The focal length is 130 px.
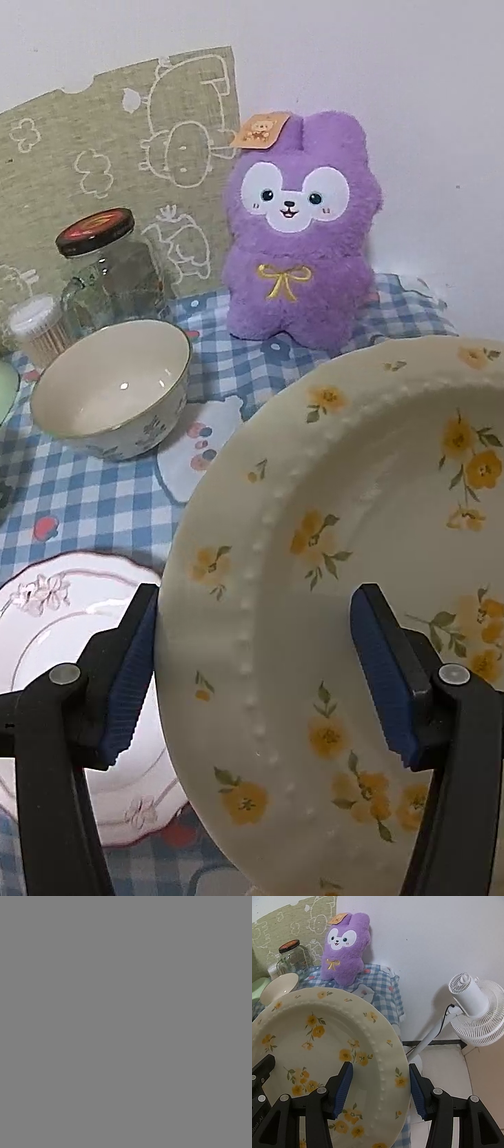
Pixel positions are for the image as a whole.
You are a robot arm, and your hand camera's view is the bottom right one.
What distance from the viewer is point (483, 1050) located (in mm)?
785

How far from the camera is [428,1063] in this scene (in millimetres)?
978

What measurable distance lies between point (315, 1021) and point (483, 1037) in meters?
0.465

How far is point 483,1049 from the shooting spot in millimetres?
793

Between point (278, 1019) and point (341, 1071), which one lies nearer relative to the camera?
point (341, 1071)

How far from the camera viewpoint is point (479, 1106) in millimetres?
49

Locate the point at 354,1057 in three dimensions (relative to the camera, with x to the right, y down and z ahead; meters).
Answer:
(-0.023, 0.034, 0.123)

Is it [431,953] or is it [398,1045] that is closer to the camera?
[398,1045]

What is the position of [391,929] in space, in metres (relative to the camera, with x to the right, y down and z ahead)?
(0.040, -0.295, 0.334)

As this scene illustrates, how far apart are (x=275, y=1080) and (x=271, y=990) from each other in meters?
0.298

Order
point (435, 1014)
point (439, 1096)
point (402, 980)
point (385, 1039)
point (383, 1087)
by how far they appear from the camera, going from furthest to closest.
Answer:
point (435, 1014)
point (402, 980)
point (385, 1039)
point (383, 1087)
point (439, 1096)

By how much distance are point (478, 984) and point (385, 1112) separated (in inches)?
21.65

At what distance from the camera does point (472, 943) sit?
332mm

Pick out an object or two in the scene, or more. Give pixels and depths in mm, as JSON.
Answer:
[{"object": "white standing fan", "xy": [479, 1014], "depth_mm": 361}]

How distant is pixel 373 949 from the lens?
15.48 inches

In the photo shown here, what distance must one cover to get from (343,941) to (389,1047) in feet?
0.989

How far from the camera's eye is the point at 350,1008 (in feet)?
0.421

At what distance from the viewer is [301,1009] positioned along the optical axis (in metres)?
0.129
